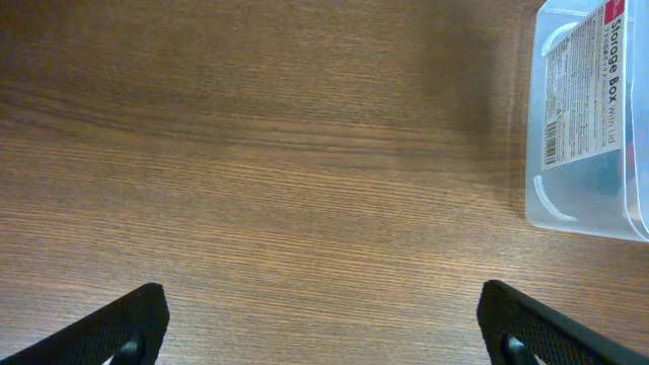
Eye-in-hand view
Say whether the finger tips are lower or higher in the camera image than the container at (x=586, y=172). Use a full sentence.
The finger tips are lower in the camera image.
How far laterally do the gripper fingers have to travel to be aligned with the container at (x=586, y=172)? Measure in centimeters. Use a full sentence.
Compared with the fingertips, the container at (x=586, y=172) sits off to the side by 13.3 centimeters right.
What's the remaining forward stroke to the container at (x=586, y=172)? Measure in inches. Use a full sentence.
Only counting the approach direction, the container at (x=586, y=172) is forward of the fingertip plane by 3.1 inches.
